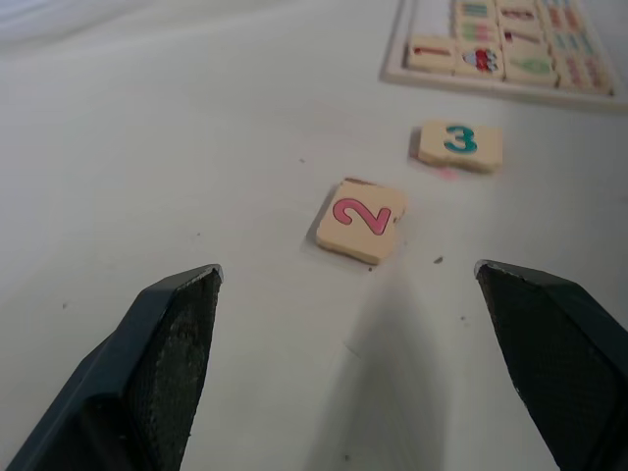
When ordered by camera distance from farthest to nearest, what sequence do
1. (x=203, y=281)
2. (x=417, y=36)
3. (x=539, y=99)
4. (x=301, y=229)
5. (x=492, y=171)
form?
(x=417, y=36) > (x=539, y=99) > (x=492, y=171) > (x=301, y=229) > (x=203, y=281)

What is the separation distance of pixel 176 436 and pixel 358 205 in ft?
0.330

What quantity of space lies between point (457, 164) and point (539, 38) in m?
0.140

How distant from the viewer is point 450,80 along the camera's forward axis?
21.0 centimetres

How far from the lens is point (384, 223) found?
0.469 ft

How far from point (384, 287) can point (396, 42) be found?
176 mm

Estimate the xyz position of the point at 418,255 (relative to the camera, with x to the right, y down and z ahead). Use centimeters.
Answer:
(3.7, 0.7, 13.7)

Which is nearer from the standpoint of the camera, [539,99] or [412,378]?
[412,378]

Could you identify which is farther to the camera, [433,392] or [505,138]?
[505,138]

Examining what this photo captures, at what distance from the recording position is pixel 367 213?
0.145 metres

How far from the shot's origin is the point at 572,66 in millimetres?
219

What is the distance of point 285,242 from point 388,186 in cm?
5.1

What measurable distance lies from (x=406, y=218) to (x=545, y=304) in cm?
7.8

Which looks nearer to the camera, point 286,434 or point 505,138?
point 286,434

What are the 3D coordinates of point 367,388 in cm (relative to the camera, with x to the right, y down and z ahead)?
(1.5, 4.3, 10.8)

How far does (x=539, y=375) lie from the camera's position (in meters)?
0.076

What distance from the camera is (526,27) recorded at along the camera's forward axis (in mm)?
248

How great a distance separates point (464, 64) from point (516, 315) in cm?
17.9

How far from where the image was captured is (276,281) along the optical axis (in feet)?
0.425

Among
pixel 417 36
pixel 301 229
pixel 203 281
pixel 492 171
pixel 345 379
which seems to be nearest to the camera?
pixel 203 281

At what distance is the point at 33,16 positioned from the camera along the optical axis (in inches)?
9.59

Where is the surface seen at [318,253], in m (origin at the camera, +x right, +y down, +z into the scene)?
(0.001, 0.007, 0.137)

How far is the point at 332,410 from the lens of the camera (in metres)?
0.104
